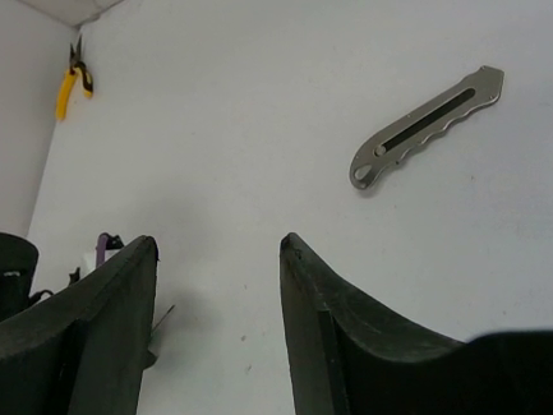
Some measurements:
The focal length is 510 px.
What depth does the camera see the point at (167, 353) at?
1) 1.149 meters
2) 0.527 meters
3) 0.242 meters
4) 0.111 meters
2
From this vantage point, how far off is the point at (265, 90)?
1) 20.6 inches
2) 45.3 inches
1
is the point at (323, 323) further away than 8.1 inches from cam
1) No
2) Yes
1
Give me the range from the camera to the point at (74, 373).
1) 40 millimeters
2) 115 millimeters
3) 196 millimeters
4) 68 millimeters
4
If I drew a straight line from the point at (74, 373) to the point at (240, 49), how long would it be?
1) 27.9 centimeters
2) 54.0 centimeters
2
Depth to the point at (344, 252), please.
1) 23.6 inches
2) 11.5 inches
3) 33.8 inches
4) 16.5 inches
4
